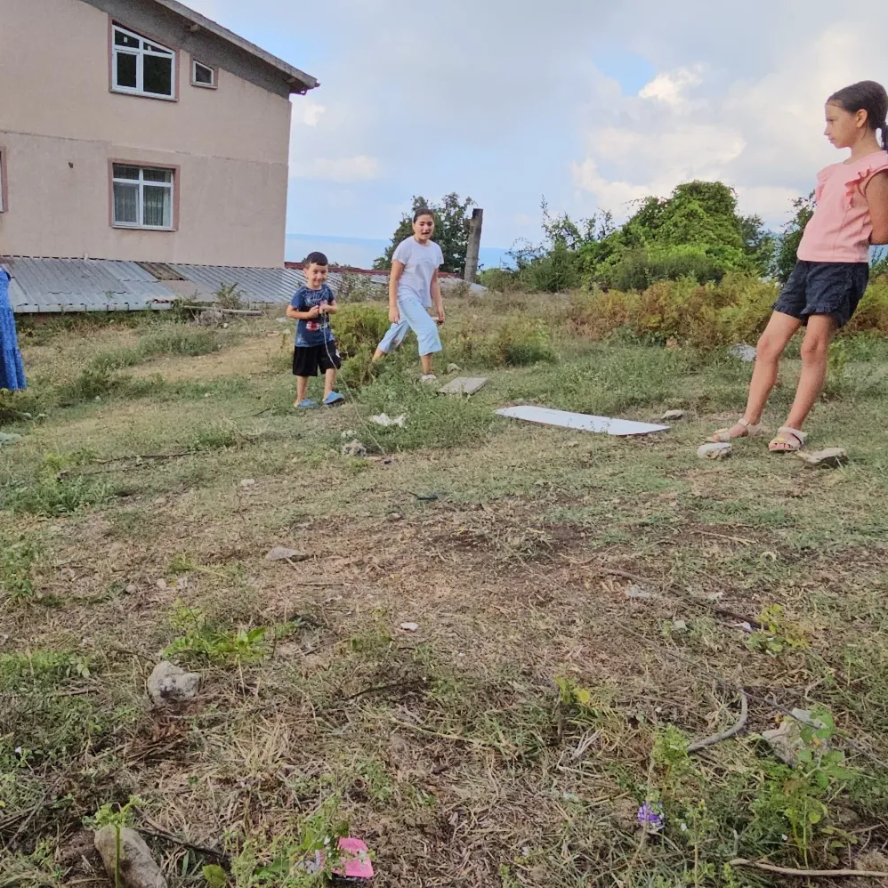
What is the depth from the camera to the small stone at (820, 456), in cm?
351.4
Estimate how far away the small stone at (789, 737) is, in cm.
166.4
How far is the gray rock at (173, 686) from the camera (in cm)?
193.5
